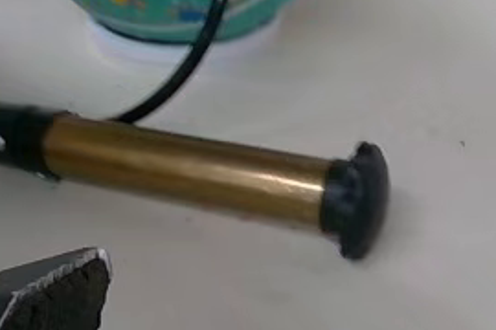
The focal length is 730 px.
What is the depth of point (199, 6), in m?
0.372
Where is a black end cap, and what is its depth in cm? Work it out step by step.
Position in the image: (355, 197)
Endpoints: (346, 256), (364, 144)
Apparent size = sqrt((364 - 346)^2 + (256 - 144)^2) = 113 px
Physical size: about 4.6 cm
Distance = focal length * physical size / apparent size = 730 * 4.6 / 113 = 29.7 cm
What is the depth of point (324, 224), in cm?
28.5
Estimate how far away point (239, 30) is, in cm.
39.6
